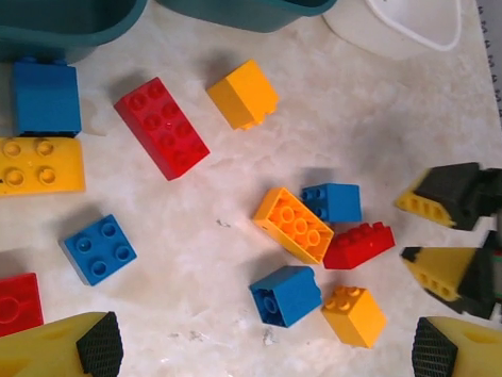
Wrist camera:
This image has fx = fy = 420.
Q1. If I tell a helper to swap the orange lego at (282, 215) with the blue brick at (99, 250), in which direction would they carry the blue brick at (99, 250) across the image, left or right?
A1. right

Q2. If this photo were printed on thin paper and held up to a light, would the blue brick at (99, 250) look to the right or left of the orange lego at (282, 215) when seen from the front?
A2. left

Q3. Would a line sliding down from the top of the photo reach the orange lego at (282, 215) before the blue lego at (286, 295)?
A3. yes

